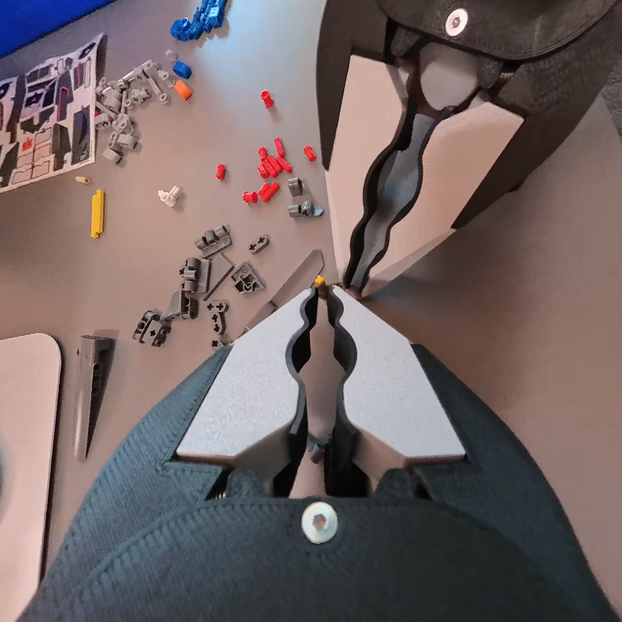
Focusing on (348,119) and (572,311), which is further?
(572,311)

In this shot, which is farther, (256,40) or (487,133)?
(256,40)

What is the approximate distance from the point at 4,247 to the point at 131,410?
0.222 m

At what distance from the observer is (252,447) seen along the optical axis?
64mm

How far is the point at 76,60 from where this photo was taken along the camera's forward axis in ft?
1.029

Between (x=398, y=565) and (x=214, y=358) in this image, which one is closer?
(x=398, y=565)

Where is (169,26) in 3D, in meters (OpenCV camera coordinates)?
(-0.131, -0.265, 0.287)

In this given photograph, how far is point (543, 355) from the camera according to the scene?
0.141m

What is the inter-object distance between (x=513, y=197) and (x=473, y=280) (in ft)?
0.174

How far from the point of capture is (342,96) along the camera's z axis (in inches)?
4.53

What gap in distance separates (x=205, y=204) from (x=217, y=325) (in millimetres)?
97

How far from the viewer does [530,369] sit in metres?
0.141

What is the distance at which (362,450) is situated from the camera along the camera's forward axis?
67 millimetres

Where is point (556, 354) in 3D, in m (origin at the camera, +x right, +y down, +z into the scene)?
(0.122, 0.022, 0.139)

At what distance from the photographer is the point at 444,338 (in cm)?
15.6

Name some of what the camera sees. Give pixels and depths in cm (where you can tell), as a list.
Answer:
- yellow pin [320, 286]
- yellow bar [97, 214]: 25.4 cm
- printed sheet [38, 115]: 31.5 cm
- white connector [169, 196]: 23.1 cm
- dark tapered panel [89, 390]: 20.9 cm
- long flat grey blade [287, 288]: 18.8 cm

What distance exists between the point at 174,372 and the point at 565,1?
23.8 cm

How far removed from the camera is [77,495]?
0.204 m
